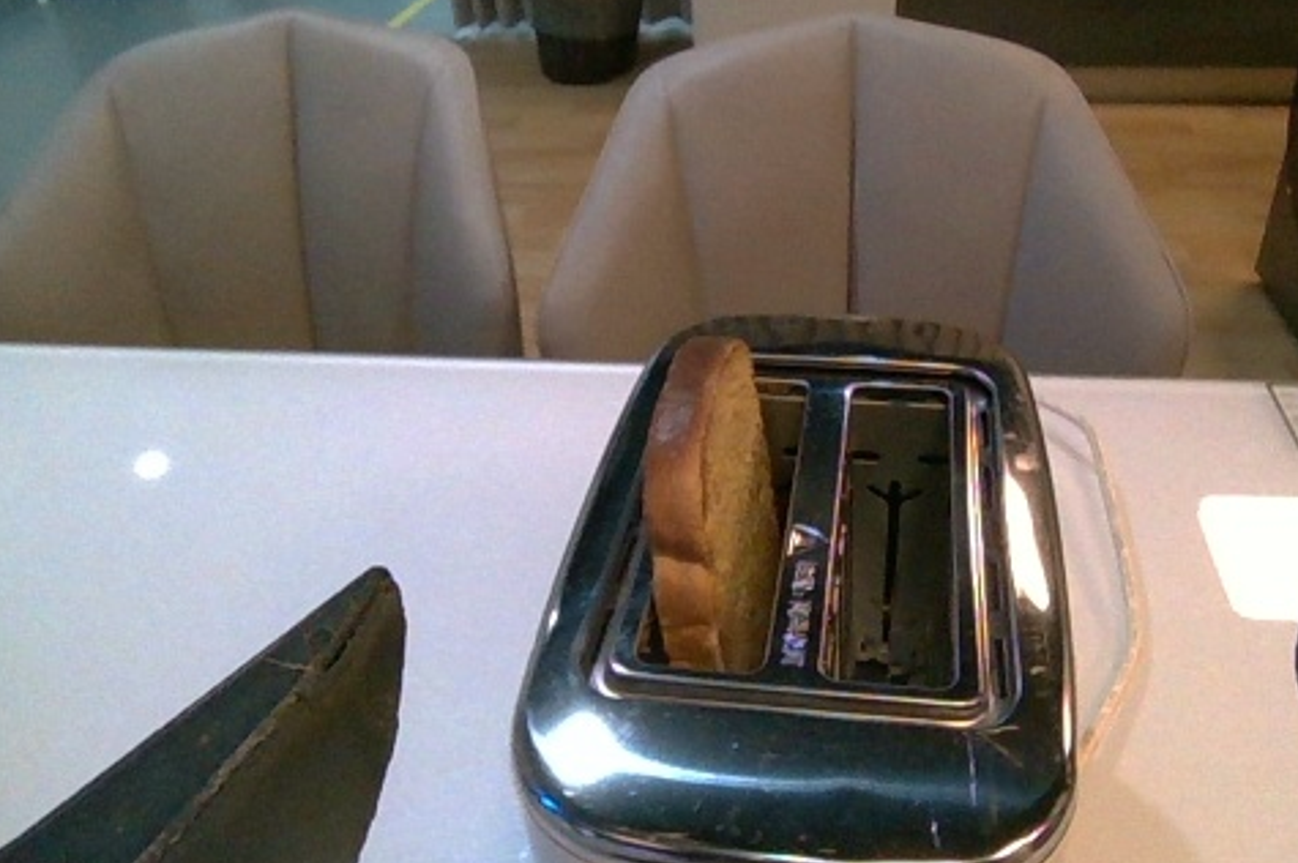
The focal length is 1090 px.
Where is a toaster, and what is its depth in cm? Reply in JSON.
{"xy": [818, 834], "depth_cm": 26.8}
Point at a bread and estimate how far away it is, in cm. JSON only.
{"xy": [709, 465], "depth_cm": 33.2}
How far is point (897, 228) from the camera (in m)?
0.931
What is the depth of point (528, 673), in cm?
31.3
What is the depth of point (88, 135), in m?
0.943
